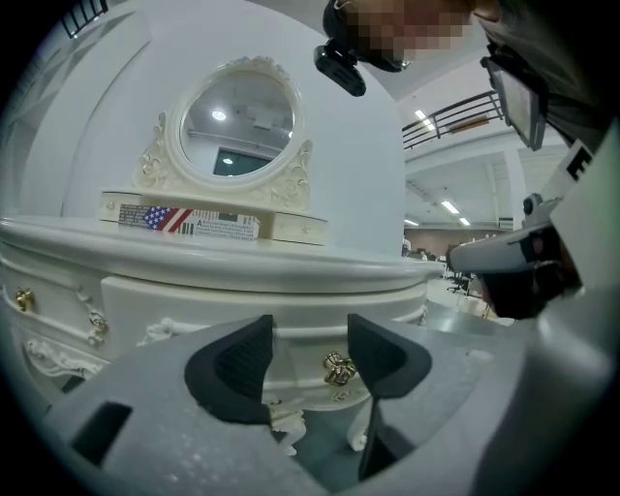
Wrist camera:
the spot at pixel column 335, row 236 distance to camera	63.6 centimetres
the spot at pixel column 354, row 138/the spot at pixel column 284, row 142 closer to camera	the spot at pixel column 284, row 142
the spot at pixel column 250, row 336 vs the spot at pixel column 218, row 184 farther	the spot at pixel column 218, row 184
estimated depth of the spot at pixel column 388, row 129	80.0 centimetres
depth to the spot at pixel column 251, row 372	6.1 centimetres
